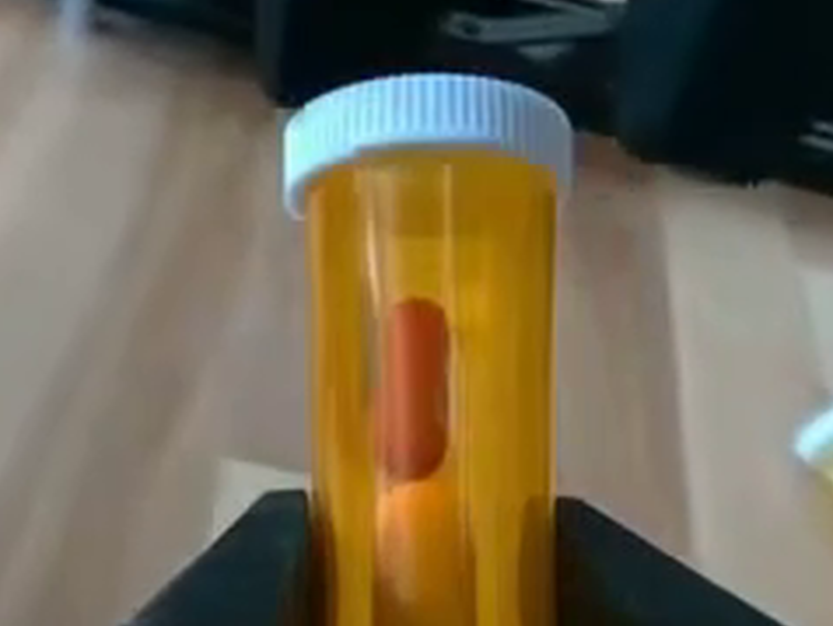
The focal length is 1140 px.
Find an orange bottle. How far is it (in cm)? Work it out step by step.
Location: (428, 155)
Edge pixels: (313, 466), (551, 466)
Span in pixels = 551 - 313 = 238 px
True span ~ 2.0 cm
Depth = focal length * true span / span in pixels = 1140 * 2.0 / 238 = 9.6 cm
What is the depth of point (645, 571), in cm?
8.7
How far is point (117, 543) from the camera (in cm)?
28.3
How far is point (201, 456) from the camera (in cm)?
30.7
